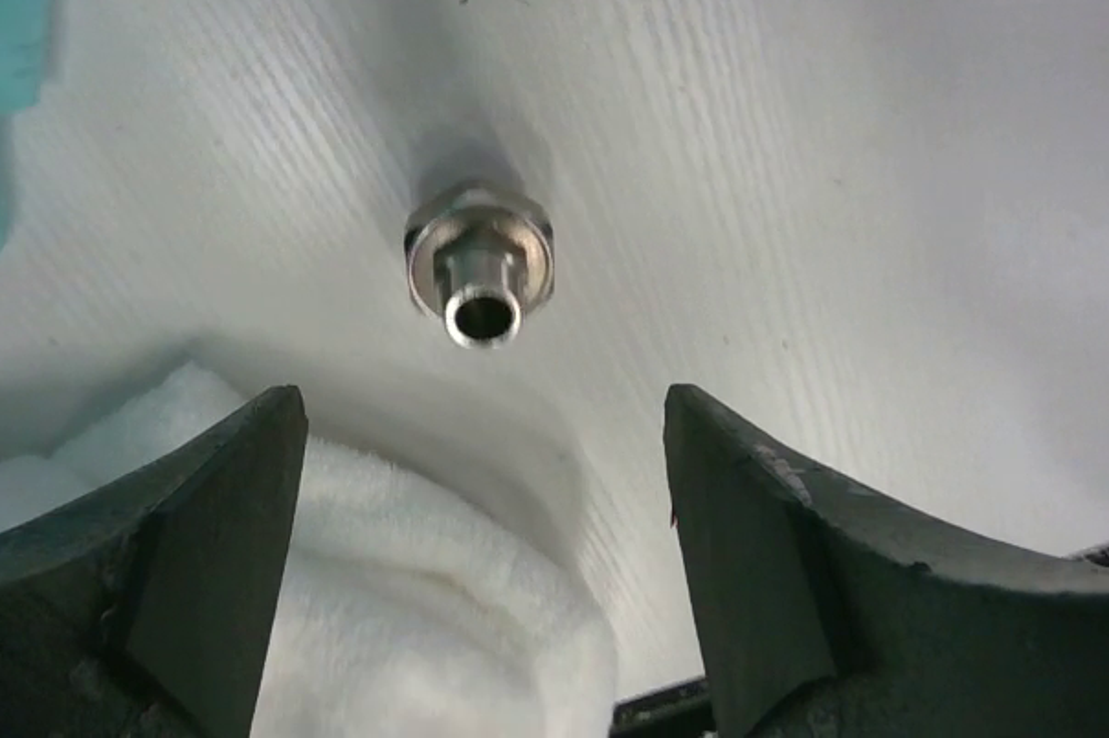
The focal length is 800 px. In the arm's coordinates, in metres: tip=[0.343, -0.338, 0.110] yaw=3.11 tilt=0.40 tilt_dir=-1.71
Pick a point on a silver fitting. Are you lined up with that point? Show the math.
Silver fitting: at (478, 232)
Spot straight below the gripper: (476, 294)
Offset right in the picture: about 0.002 m
Offset up in the picture: about 0.009 m
Picture right, in the arm's axes = (cos(yaw), sin(yaw)) = (cos(3.11), sin(3.11)) = (-1.000, 0.032)
Picture up, in the arm's axes = (-sin(yaw), cos(yaw)) = (-0.032, -1.000)
Move = offset right * picture right + offset up * picture up = 0.002 * (-1.000, 0.032) + 0.009 * (-0.032, -1.000) = (-0.002, -0.009) m
Target = tip + move = (0.343, -0.338) + (-0.002, -0.009) = (0.341, -0.347) m
Distance to move = sqrt((-0.002)^2 + (-0.009)^2) = 0.009 m
Lined up (within 0.02 m)? 0.009 < 0.02, so yes
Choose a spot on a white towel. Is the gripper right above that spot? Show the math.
White towel: at (439, 637)
Spot straight below the gripper: (476, 294)
Offset right in the picture: about -0.013 m
Offset up in the picture: about -0.108 m
Picture right, in the arm's axes = (cos(yaw), sin(yaw)) = (cos(3.11), sin(3.11)) = (-1.000, 0.032)
Picture up, in the arm's axes = (-sin(yaw), cos(yaw)) = (-0.032, -1.000)
Move = offset right * picture right + offset up * picture up = -0.013 * (-1.000, 0.032) + (-0.108) * (-0.032, -1.000) = (0.016, 0.108) m
Target = tip + move = (0.343, -0.338) + (0.016, 0.108) = (0.359, -0.230) m
Distance to move = sqrt(0.016^2 + 0.108^2) = 0.109 m
Lined up (within 0.02 m)? 0.109 >= 0.02, so no
